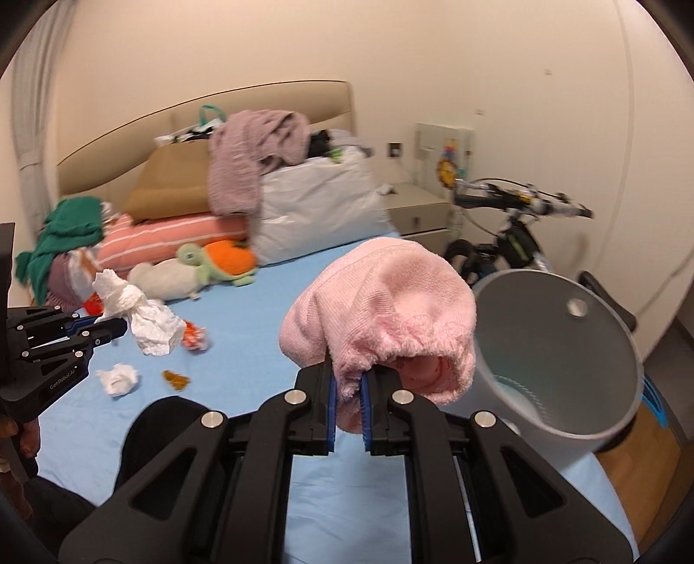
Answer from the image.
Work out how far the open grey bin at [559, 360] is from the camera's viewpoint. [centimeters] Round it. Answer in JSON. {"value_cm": 29}
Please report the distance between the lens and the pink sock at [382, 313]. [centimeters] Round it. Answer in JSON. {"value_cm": 10}
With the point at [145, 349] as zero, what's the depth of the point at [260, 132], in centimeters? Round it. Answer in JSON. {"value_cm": 56}
